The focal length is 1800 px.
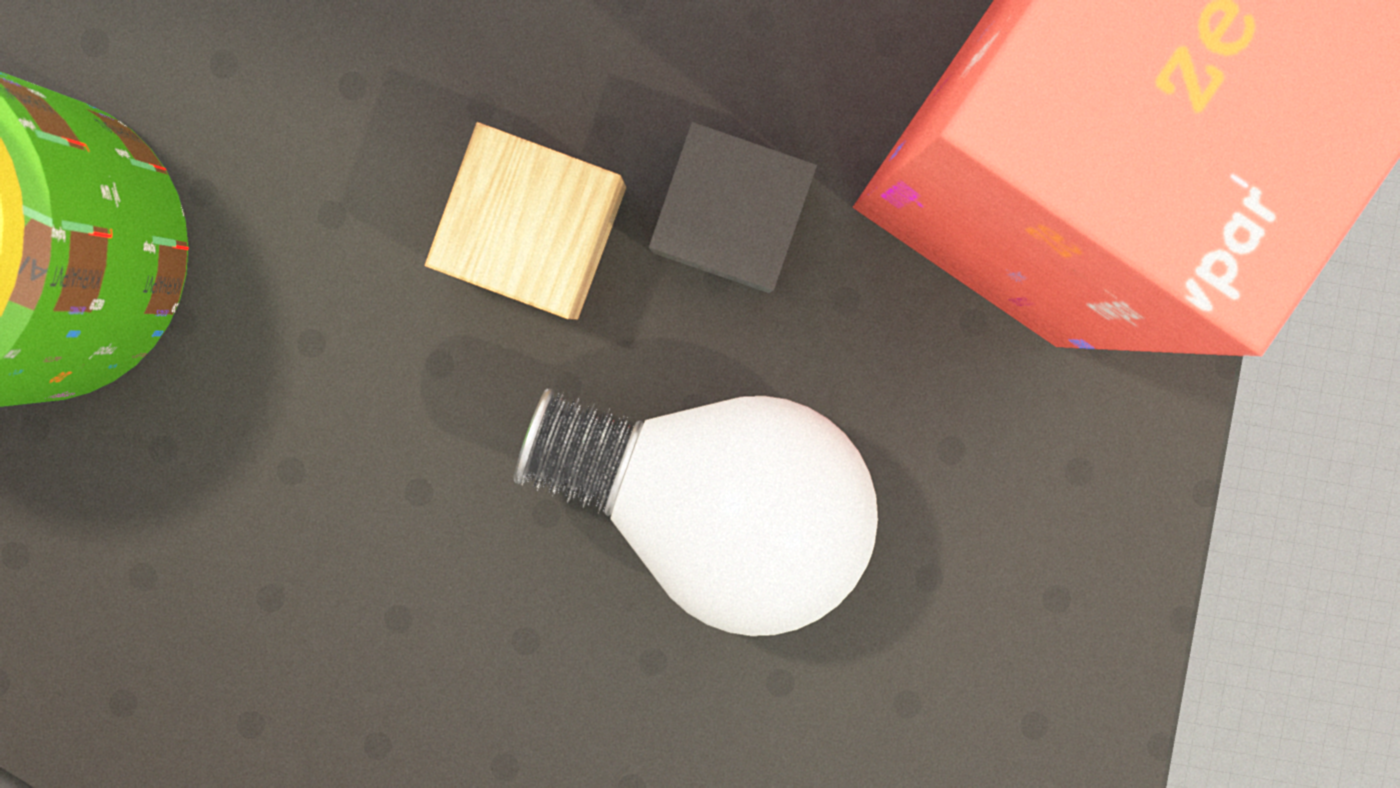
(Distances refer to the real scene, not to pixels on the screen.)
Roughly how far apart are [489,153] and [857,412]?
11.9cm

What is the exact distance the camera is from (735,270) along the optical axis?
1.455 feet

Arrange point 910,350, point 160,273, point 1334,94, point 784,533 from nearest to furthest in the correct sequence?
point 1334,94
point 784,533
point 160,273
point 910,350

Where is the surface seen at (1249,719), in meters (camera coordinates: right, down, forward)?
(0.344, 0.204, 1.126)

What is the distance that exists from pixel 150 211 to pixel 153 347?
50mm

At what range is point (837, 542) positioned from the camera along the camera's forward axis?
0.426 metres

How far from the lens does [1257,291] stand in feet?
0.985

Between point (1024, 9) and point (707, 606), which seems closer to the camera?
point (1024, 9)

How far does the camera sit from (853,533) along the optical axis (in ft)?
1.409

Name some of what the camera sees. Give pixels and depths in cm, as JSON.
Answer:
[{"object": "bulb", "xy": [722, 503], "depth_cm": 42.1}]

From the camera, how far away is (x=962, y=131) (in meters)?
0.299

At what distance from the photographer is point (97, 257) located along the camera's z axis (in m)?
0.401

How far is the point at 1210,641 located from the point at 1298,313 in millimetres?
212

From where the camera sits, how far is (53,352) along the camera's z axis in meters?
0.400

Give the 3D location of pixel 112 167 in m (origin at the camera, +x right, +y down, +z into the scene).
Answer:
(-0.138, -0.053, 0.421)

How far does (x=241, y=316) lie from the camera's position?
47.7 centimetres

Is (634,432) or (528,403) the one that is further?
(528,403)

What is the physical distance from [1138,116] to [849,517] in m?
0.154
